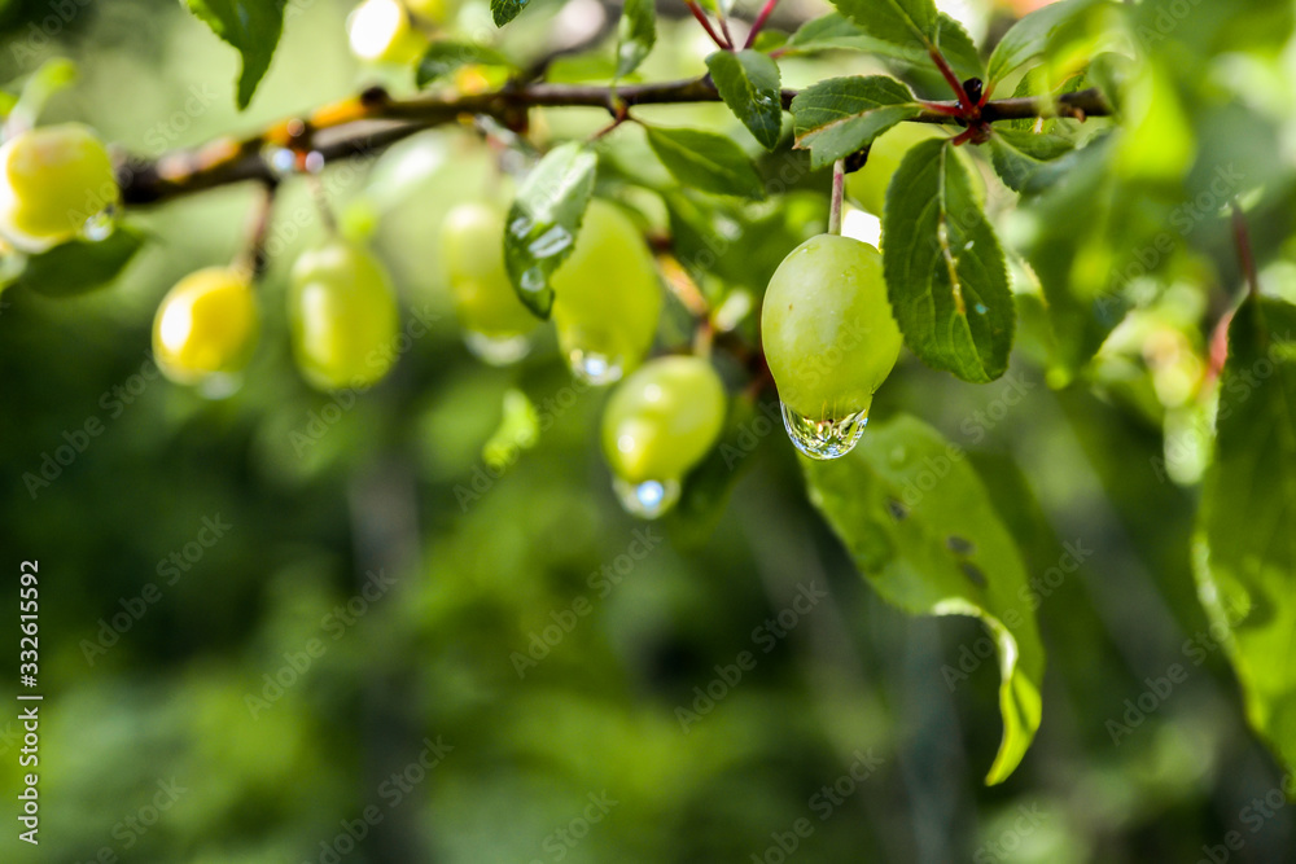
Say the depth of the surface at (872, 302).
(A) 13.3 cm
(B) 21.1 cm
A
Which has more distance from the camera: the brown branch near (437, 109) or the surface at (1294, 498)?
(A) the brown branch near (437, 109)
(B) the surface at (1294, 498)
A
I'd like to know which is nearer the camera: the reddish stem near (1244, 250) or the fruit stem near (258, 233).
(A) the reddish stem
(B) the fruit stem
A
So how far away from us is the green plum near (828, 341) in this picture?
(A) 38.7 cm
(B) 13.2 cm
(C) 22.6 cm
B
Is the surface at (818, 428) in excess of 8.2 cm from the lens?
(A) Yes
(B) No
A
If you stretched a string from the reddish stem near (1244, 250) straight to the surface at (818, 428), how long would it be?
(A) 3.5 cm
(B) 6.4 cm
B
